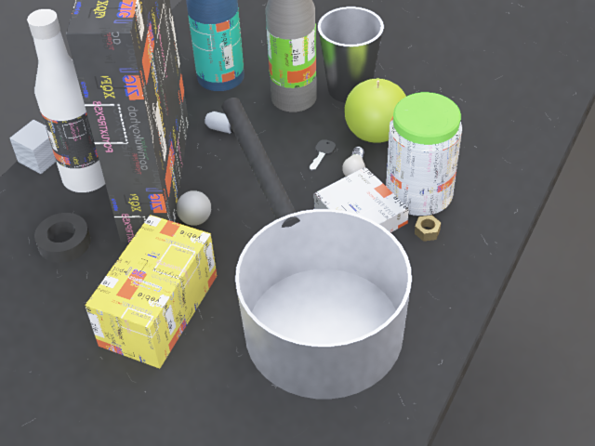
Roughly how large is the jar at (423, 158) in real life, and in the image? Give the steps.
Real span: about 14.0 cm
Edges: (419, 215), (428, 93)
Span in pixels = sqrt((428 - 419)^2 + (215 - 93)^2) = 122 px
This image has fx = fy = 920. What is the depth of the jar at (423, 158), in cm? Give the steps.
Depth = focal length * real span / span in pixels = 920 * 14.0 / 122 = 105.6 cm
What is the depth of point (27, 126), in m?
1.131
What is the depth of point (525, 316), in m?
1.708
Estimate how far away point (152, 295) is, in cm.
91.0
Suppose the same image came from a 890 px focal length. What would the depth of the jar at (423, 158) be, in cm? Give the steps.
Depth = focal length * real span / span in pixels = 890 * 14.0 / 122 = 102.1 cm
